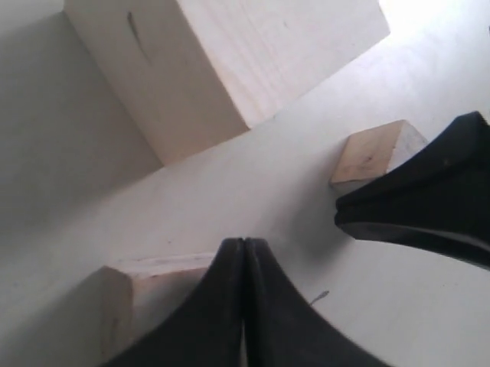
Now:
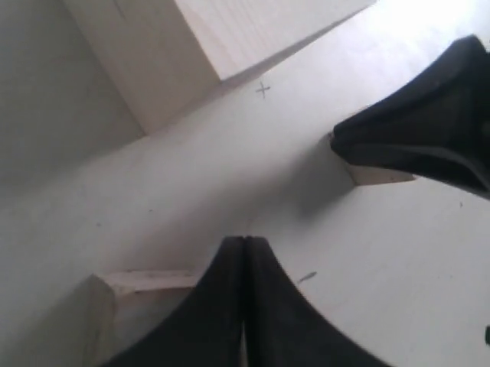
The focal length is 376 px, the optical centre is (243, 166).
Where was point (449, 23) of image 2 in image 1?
[450, 30]
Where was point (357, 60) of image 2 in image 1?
[362, 76]
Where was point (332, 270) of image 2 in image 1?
[345, 287]
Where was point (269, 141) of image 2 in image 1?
[279, 165]
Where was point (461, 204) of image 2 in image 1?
hidden
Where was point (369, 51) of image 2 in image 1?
[373, 66]
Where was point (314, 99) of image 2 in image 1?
[321, 120]
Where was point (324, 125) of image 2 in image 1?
[332, 145]
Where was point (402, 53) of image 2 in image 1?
[405, 66]
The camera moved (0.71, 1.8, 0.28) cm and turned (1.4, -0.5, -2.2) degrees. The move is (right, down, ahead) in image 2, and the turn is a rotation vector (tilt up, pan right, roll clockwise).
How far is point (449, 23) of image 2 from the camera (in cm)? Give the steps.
Match in image 1: (450, 30)
Lens distortion: small
Without the rotation = (450, 30) rotated by (-1.4, 0.5, 2.2) degrees = (457, 48)
Shift in y = 48 - 23 = 25 px
Pixels from centre = 48 - 166 = -118 px
Depth = (focal length · move down - pixels from centre · move ahead) / shift = (376 · 1.8 - (-118) · 0.28) / 25 = (676.8 - (-33.04)) / 25 = 709.84 / 25 = 28.4 cm
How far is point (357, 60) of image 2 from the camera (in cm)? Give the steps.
Match in image 1: (362, 76)
Lens distortion: small
Without the rotation = (362, 76) rotated by (-1.4, 0.5, 2.2) degrees = (368, 90)
Shift in y = 90 - 60 = 30 px
Pixels from centre = 90 - 166 = -76 px
Depth = (focal length · move down - pixels from centre · move ahead) / shift = (376 · 1.8 - (-76) · 0.28) / 30 = (676.8 - (-21.28)) / 30 = 698.08 / 30 = 23.3 cm
